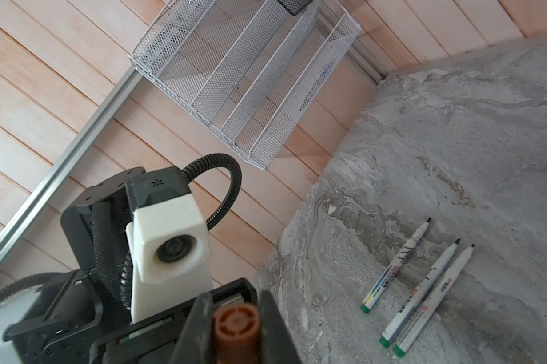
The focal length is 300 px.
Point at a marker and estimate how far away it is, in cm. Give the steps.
Pixel: (411, 242)
Endpoints: (363, 311), (428, 218)
Size in pixels = √((428 - 363)² + (311 - 218)²) = 113 px
True size ≈ 13.7 cm
Depth = focal length · true size / size in pixels = 300 · 13.7 / 113 = 36.4 cm
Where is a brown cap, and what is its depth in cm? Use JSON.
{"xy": [233, 320], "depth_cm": 7.4}
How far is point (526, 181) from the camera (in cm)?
30.9
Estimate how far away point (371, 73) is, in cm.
72.5
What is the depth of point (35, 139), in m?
0.584
